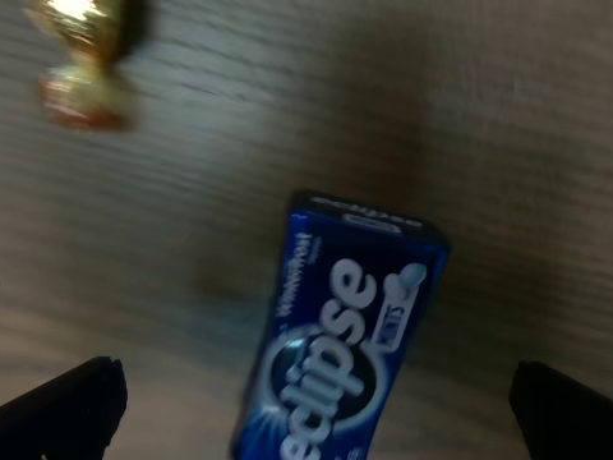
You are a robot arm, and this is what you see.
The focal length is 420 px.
**Question:** how about point column 8, row 93, is it farther than 8 inches from the camera
**Answer:** No.

**Question:** I want to know how far the wooden worktop at column 556, row 152 is from the camera. No need to be exact.
**Answer:** 4 inches.

**Question:** Estimate the distance that separates the flat blue rectangular mint pack at column 344, row 345 and point column 473, row 297. No need to be exact.
**Answer:** 2 inches.

